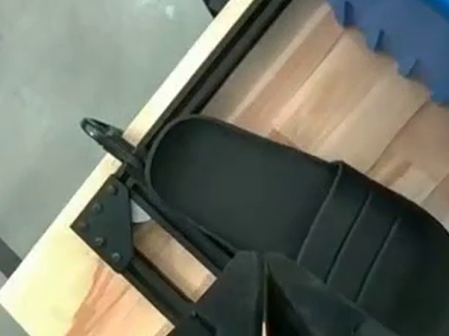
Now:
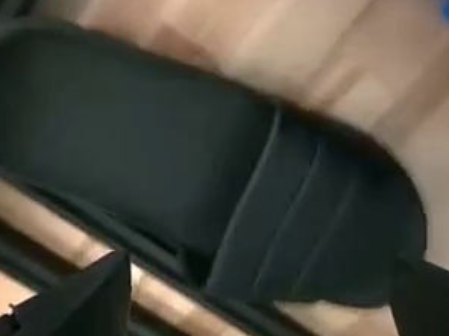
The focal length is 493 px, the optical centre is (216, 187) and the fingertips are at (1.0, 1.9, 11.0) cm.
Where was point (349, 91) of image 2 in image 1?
[401, 176]
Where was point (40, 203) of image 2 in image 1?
[176, 240]
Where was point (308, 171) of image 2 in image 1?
[362, 209]
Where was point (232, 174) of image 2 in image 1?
[311, 218]
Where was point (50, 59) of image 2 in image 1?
[205, 140]
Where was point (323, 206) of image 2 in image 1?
[375, 236]
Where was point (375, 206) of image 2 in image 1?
[420, 250]
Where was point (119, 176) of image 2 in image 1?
[234, 214]
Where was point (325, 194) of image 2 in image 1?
[376, 227]
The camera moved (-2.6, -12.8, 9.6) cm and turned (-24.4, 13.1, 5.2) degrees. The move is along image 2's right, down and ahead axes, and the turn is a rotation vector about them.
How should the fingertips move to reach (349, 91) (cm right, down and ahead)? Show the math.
In image 1: (401, 176)
Lens distortion: small
Without the rotation = (401, 176) rotated by (24.4, -13.1, -5.2) degrees = (281, -56)
Disparity in y = -56 - 91 = -147 px
Pixels from centre = -56 - 187 = -243 px
Depth = (focal length * move down - pixels from centre * move ahead) / disparity = (493 * (-12.8) - (-243) * 9.6) / (-147) = (-6310.4 - (-2332.8)) / (-147) = -3977.6 / (-147) = 27.1 cm
Right of the camera = (x - centre x) * depth / focal length = (349 - 216) * 27.1 / 493 = 7.3 cm
Down from the camera = (y - centre y) * depth / focal length = (91 - 187) * 27.1 / 493 = -5.3 cm
Offset = (right, down, depth) - fingertips = (7.3, -5.3, 27.1) - (1.0, 1.9, 11.0) = (6.3, -7.2, 16.1) cm
Between the fingers? no
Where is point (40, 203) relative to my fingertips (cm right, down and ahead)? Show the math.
In image 1: (176, 240)
Lens distortion: small
Without the rotation = (176, 240) rotated by (24.4, -13.1, -5.2) degrees = (47, 30)
Disparity in y = 30 - 203 = -173 px
Pixels from centre = 30 - 187 = -157 px
Depth = (focal length * move down - pixels from centre * move ahead) / disparity = (493 * (-12.8) - (-157) * 9.6) / (-173) = (-6310.4 - (-1507.2)) / (-173) = -4803.2 / (-173) = 27.8 cm
Right of the camera = (x - centre x) * depth / focal length = (40 - 216) * 27.8 / 493 = -9.9 cm
Down from the camera = (y - centre y) * depth / focal length = (203 - 187) * 27.8 / 493 = 0.9 cm
Offset = (right, down, depth) - fingertips = (-9.9, 0.9, 27.8) - (1.0, 1.9, 11.0) = (-10.9, -1.0, 16.8) cm
Between the fingers? no
